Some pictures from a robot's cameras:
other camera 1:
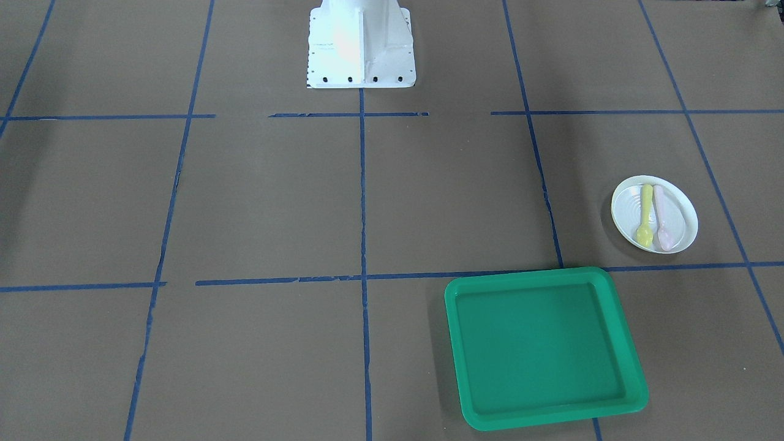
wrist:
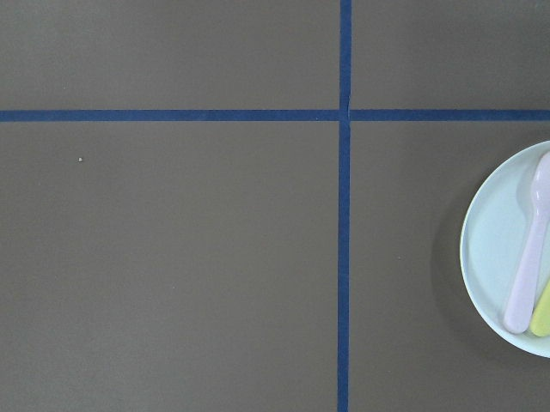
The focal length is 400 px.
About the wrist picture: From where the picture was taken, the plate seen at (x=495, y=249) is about 0.351 m away.
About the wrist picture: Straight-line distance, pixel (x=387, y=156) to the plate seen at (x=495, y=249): 0.125 m.
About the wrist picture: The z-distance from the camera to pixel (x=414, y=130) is 0.351 m.
